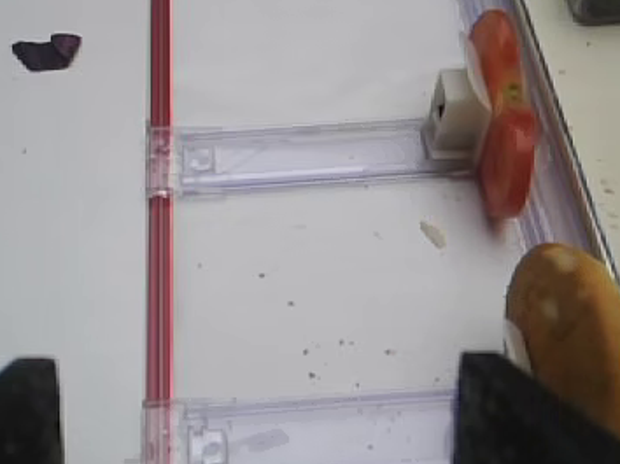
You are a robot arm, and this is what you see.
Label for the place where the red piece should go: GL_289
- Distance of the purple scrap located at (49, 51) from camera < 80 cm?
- yes
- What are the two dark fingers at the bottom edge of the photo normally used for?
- Gripping
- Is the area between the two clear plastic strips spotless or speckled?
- It is speckled with small dark bits.
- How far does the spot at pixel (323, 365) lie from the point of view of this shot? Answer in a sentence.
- I'd say 33.3 cm.
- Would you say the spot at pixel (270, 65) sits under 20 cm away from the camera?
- no
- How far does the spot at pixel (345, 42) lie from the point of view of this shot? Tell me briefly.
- 41.8 cm, roughly.
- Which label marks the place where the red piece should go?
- GL_289
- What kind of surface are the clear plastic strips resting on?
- A flat white surface
